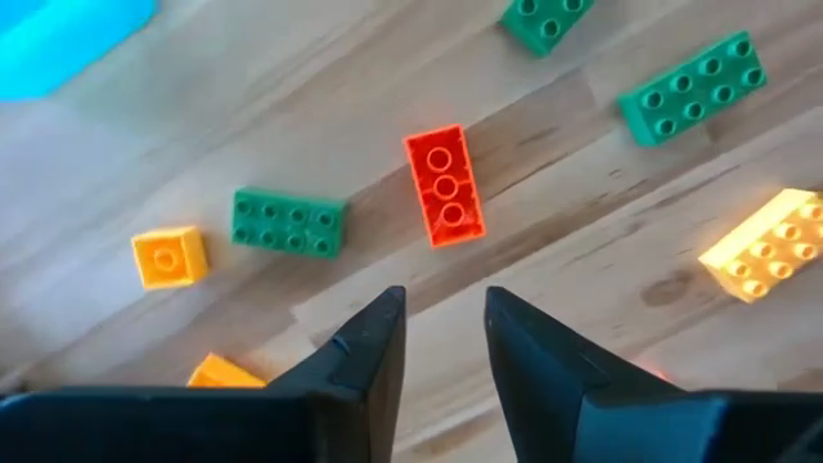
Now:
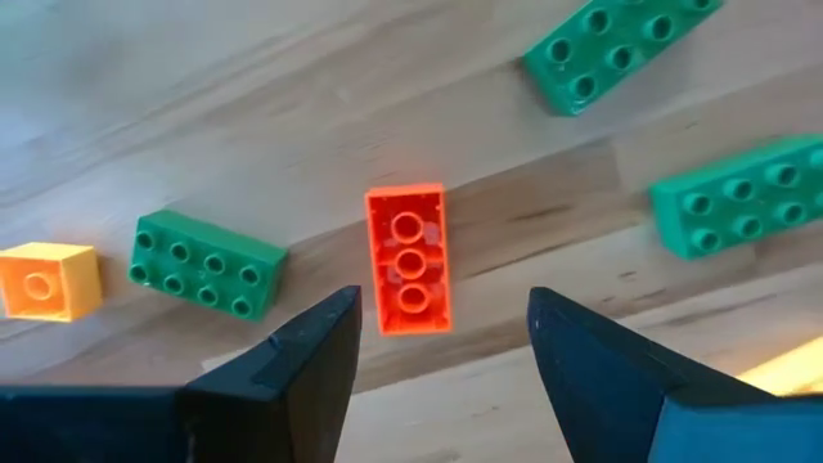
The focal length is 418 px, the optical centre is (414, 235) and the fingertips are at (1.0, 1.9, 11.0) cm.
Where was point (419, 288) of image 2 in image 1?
[456, 205]
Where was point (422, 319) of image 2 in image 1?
[462, 230]
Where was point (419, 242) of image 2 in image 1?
[450, 169]
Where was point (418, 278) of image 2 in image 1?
[454, 197]
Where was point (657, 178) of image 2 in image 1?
[622, 91]
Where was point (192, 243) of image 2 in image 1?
[277, 202]
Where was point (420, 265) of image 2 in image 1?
[453, 187]
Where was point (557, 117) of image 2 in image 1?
[535, 61]
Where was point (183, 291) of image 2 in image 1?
[275, 242]
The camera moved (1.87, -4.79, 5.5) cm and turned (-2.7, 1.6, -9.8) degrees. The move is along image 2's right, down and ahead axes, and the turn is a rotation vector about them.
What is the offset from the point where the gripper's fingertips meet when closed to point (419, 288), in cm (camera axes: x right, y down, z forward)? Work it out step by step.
Match in image 1: (456, 205)
Lens distortion: small
With the camera's turn undone = (456, 205) rotated by (2.7, -1.6, 9.8) degrees = (451, 192)
Shift in y = 192 - 288 = -96 px
Pixels from centre = 192 - 235 = -43 px
Depth = (focal length * move down - pixels from centre * move ahead) / shift = (418 * (-4.79) - (-43) * 5.5) / (-96) = (-2002.22 - (-236.5)) / (-96) = -1765.72 / (-96) = 18.4 cm
Right of the camera = (x - centre x) * depth / focal length = (419 - 414) * 18.4 / 418 = 0.2 cm
Down from the camera = (y - centre y) * depth / focal length = (288 - 235) * 18.4 / 418 = 2.3 cm
Offset = (right, down, depth) - fingertips = (0.2, 2.3, 18.4) - (1.0, 1.9, 11.0) = (-0.8, 0.4, 7.4) cm
If I closed now, would that point be between the fingertips? no
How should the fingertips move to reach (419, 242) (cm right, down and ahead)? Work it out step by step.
Match in image 1: (450, 169)
Lens distortion: small
With the camera's turn undone = (450, 169) rotated by (2.7, -1.6, 9.8) degrees = (451, 155)
Shift in y = 155 - 242 = -87 px
Pixels from centre = 155 - 235 = -80 px
Depth = (focal length * move down - pixels from centre * move ahead) / shift = (418 * (-4.79) - (-80) * 5.5) / (-87) = (-2002.22 - (-440)) / (-87) = -1562.22 / (-87) = 18.0 cm
Right of the camera = (x - centre x) * depth / focal length = (419 - 414) * 18.0 / 418 = 0.2 cm
Down from the camera = (y - centre y) * depth / focal length = (242 - 235) * 18.0 / 418 = 0.3 cm
Offset = (right, down, depth) - fingertips = (0.2, 0.3, 18.0) - (1.0, 1.9, 11.0) = (-0.8, -1.6, 7.0) cm
If I closed now, would that point be between the fingertips? no
